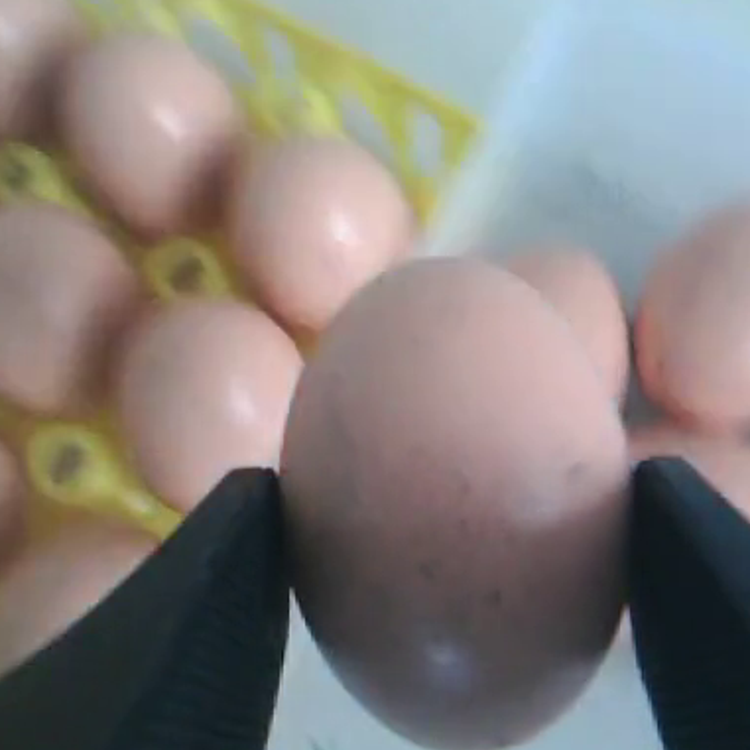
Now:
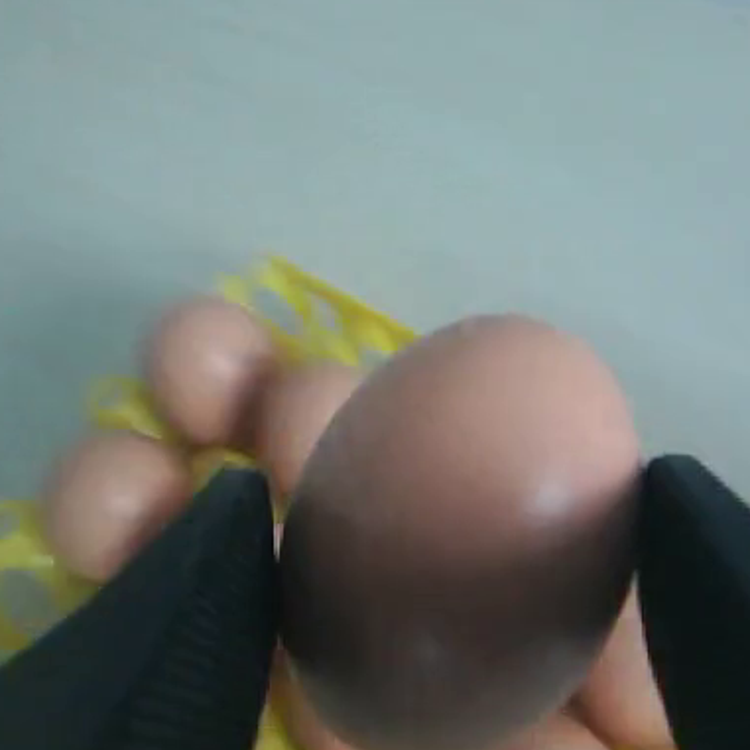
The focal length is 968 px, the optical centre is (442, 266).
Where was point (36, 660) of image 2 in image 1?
on the gripper
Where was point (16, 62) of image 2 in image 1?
out of view
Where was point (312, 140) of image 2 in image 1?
out of view
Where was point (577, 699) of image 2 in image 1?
on the gripper
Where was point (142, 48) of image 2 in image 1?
out of view
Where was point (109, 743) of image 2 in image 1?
on the gripper
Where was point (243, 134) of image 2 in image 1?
out of view
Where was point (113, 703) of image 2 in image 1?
on the gripper
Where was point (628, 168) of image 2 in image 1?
out of view
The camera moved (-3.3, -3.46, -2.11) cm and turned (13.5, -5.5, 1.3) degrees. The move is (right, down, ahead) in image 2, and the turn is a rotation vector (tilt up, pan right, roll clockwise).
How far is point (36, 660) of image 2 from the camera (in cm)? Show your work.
Same point in image 1: it moves with the camera, so can't triangulate
Depth ≈ 8.0 cm
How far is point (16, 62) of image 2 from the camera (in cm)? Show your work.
Same point in image 1: out of view, so can't triangulate
Depth ≈ 44.3 cm
